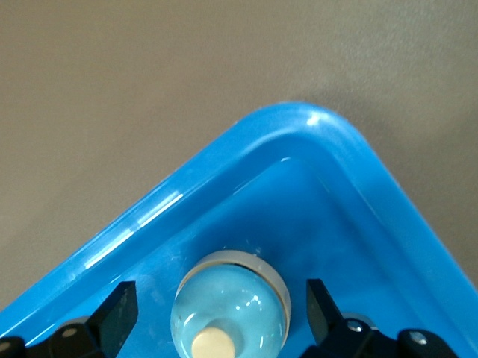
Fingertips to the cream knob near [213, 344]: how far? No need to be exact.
approximately 4 centimetres
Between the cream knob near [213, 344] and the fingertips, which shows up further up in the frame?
the fingertips
